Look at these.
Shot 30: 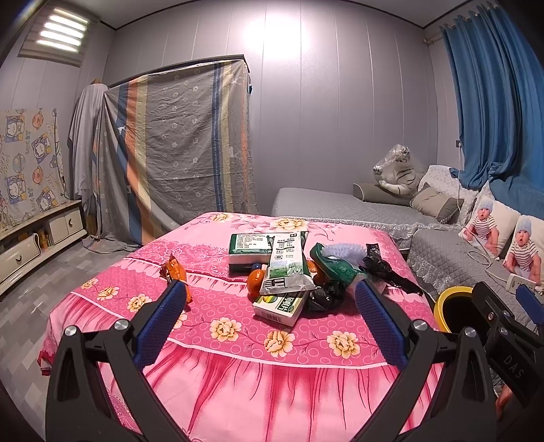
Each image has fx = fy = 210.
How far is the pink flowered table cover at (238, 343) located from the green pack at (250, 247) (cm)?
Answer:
~22 centimeters
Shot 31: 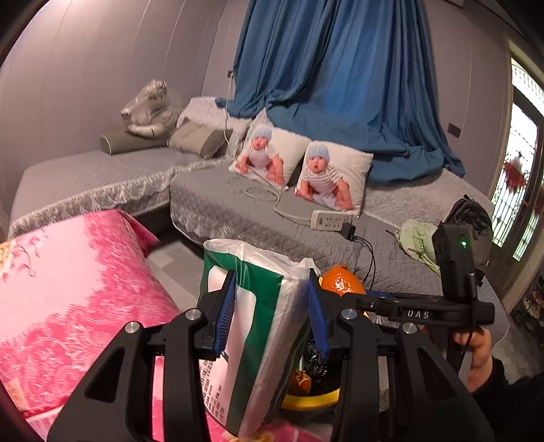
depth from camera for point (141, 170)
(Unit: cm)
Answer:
~100 centimeters
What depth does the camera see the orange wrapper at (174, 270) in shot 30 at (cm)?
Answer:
~37 centimeters
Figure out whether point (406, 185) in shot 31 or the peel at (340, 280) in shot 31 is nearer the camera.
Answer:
the peel at (340, 280) in shot 31
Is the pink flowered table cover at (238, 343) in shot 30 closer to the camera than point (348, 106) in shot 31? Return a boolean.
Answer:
true
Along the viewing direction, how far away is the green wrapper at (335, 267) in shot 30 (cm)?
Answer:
~33 centimeters
